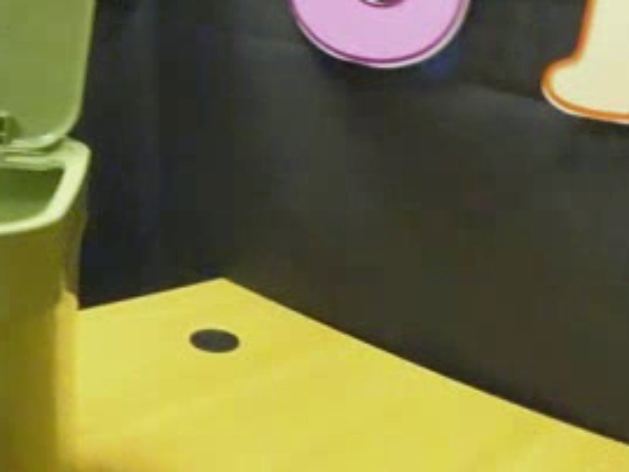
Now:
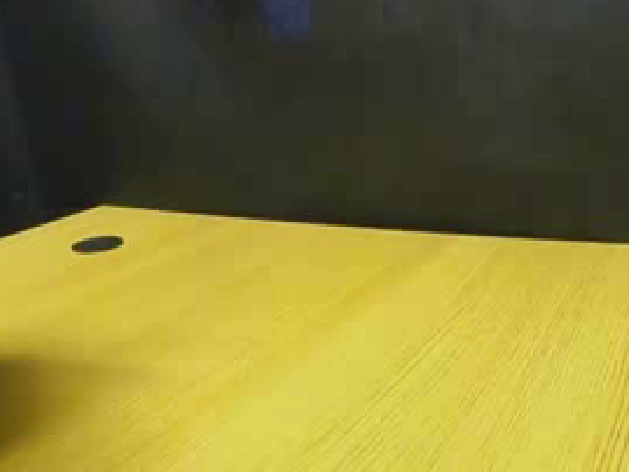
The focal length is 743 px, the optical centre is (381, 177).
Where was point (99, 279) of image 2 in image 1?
[210, 388]
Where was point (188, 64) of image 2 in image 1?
[341, 187]
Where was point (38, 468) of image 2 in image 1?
out of view
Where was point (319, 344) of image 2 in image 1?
out of view
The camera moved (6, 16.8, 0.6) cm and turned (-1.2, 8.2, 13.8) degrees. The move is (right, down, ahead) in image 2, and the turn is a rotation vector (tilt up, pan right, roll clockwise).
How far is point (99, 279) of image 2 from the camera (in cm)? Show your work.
In image 1: (210, 388)
Lens distortion: too large to triangulate
Estimated depth ≈ 65.6 cm
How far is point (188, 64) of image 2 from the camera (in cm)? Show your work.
In image 1: (341, 187)
Lens distortion: too large to triangulate
Estimated depth ≈ 82.3 cm
